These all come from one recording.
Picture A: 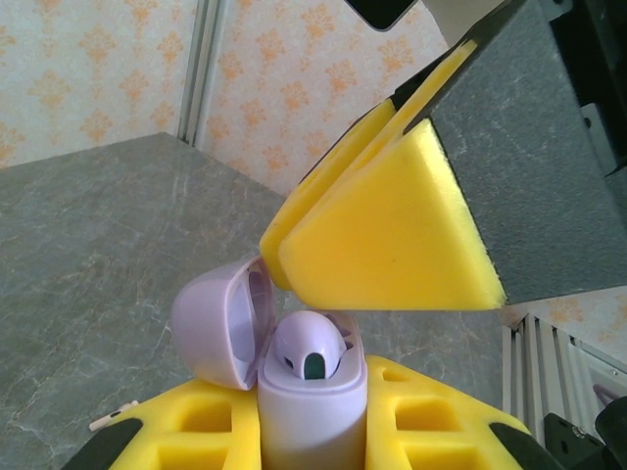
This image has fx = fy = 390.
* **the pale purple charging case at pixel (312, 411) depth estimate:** 6.2 cm
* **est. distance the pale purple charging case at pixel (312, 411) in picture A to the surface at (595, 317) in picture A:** 71.9 cm
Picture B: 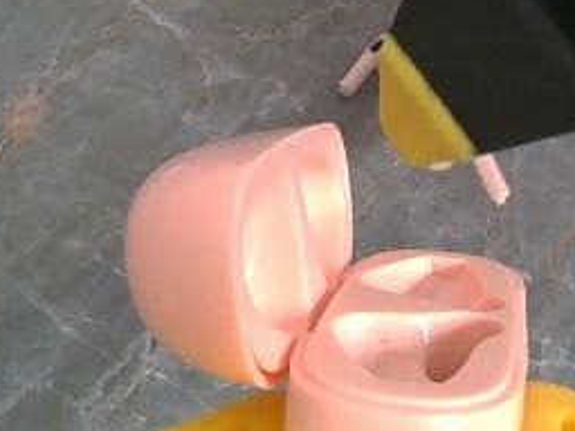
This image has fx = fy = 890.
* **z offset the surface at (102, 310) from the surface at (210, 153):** 17.7 cm
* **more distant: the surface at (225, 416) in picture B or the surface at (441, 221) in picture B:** the surface at (441, 221) in picture B
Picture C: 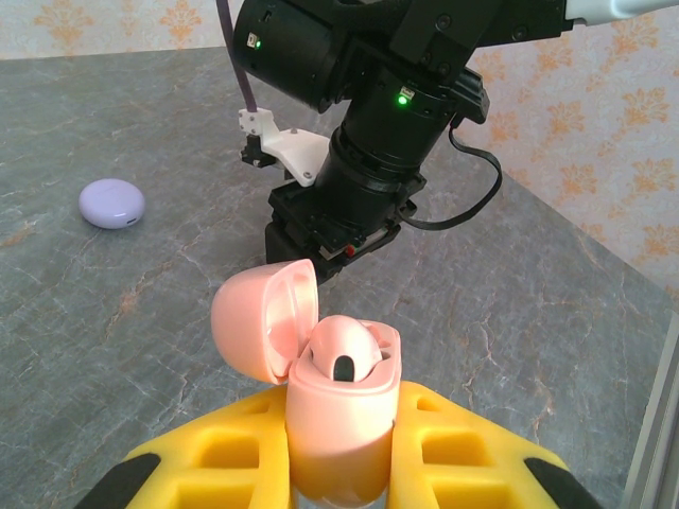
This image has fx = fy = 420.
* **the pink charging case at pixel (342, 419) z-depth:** 6.6 cm
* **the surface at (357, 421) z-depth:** 6.7 cm
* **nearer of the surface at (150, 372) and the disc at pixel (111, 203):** the surface at (150, 372)
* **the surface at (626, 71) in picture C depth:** 54.6 cm
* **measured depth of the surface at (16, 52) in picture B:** 29.9 cm
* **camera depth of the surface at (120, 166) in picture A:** 61.0 cm
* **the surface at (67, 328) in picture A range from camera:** 35.7 cm
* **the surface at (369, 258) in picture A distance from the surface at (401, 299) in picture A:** 1.0 cm
